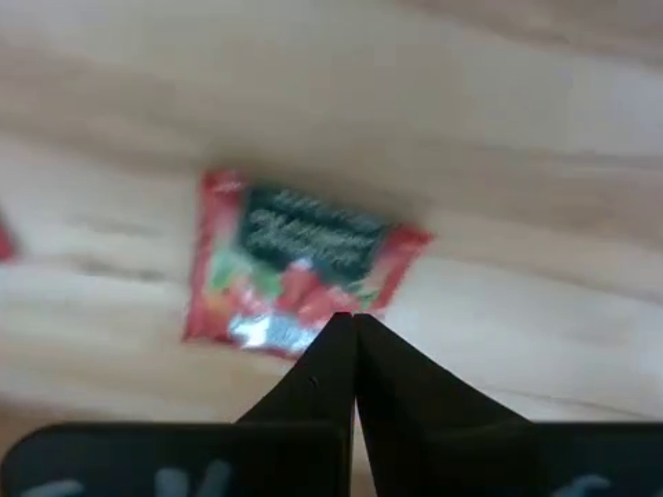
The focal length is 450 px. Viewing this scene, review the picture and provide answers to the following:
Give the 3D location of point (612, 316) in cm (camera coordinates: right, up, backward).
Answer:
(9.2, -2.3, -15.1)

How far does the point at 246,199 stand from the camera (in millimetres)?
125

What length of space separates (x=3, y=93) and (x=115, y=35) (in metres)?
0.04

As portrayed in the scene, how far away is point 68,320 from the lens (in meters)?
0.17

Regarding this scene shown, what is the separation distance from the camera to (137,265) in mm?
147

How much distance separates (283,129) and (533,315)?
10.3 cm

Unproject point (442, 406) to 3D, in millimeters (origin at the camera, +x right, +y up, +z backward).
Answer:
(15, -22, -63)

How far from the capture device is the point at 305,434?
3.5 centimetres

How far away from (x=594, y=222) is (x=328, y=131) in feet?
0.26

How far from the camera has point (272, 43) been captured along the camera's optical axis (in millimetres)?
99

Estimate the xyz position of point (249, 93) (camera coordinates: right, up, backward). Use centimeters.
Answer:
(-2.0, 3.7, -10.7)

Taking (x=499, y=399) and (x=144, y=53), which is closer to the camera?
(x=144, y=53)

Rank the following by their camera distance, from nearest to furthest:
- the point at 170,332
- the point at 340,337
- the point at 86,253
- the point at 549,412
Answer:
the point at 340,337 → the point at 86,253 → the point at 170,332 → the point at 549,412

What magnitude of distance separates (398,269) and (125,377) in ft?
0.44

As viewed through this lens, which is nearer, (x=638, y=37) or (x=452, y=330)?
(x=638, y=37)

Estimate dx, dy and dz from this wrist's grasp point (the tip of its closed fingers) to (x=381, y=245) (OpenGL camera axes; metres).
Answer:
(0.009, 0.020, -0.023)

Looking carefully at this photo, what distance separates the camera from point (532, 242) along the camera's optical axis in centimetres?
13.3

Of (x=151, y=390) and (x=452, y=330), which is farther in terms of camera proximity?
(x=151, y=390)

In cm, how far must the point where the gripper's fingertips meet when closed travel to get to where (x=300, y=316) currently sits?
4.5

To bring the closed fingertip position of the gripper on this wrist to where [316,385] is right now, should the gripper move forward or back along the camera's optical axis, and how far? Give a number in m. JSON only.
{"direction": "back", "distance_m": 0.041}

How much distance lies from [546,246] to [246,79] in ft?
0.31

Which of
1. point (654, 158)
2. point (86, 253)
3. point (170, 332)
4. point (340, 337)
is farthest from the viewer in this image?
point (170, 332)

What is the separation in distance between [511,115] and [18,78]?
4.73 inches

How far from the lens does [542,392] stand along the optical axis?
0.597 feet

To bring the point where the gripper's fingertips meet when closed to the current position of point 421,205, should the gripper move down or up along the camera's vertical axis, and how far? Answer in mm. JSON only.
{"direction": "up", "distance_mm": 32}

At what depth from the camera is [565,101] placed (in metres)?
0.10

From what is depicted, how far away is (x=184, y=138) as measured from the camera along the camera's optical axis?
0.379ft
